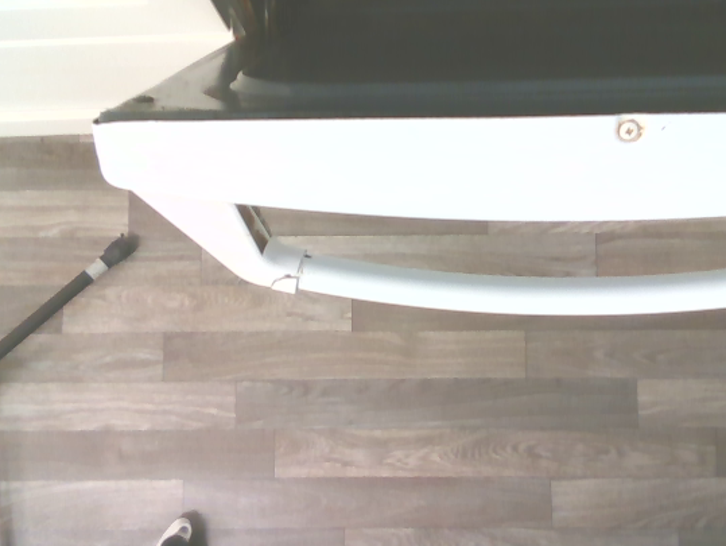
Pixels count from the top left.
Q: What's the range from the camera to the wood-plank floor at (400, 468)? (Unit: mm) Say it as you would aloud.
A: One thousand sixteen millimetres.
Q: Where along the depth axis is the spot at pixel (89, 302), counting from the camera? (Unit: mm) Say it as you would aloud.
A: One thousand forty-seven millimetres.
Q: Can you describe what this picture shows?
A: An open white appliance door with a dark inner panel and a curved handle is seen from above, over a wood-plank floor with a dark pole at the left and the tip of a shoe at the bottom.
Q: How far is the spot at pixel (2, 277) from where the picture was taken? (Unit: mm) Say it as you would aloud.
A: One thousand sixty-six millimetres.
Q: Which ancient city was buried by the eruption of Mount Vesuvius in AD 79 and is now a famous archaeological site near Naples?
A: The city was Pompeii.
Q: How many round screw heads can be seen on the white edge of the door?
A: There is one screw head.
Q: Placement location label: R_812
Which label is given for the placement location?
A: R_812
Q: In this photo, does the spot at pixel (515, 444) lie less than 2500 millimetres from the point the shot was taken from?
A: Yep.
